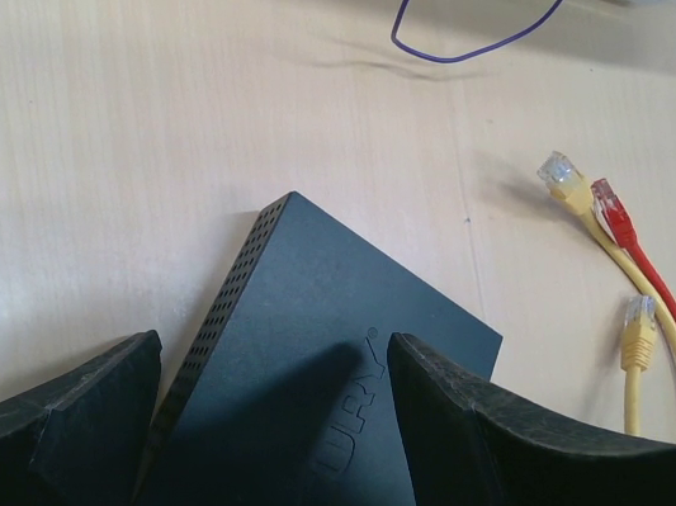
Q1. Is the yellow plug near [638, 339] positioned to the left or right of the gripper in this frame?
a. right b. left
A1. a

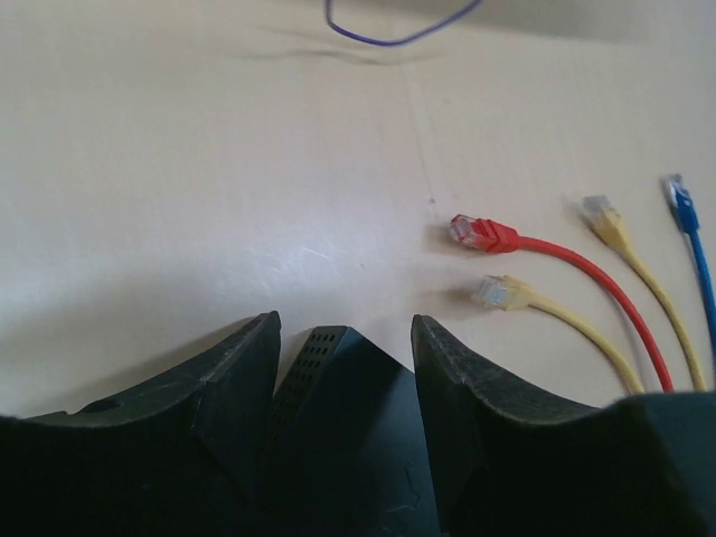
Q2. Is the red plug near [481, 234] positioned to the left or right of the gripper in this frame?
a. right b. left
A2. a

